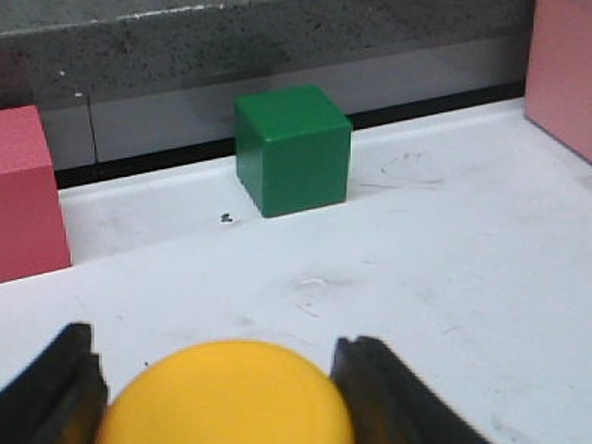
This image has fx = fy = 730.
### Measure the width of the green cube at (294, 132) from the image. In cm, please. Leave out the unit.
6.3

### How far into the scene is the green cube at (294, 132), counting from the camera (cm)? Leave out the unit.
36.9

